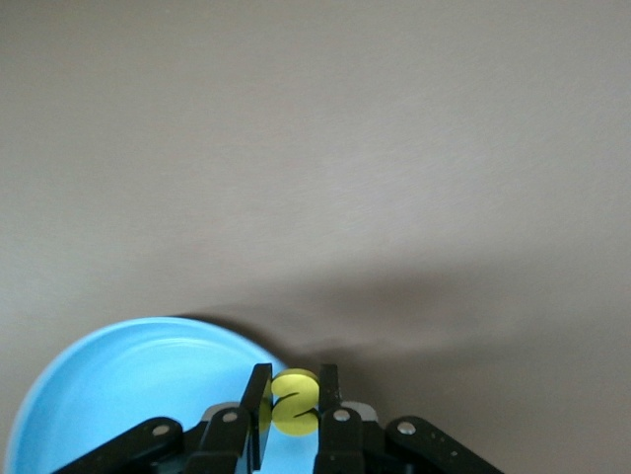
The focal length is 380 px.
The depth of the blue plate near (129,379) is 228 mm.
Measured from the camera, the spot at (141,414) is 227 mm away.
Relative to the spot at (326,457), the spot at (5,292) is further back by 157 mm.
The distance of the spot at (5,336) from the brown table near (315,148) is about 236 mm.
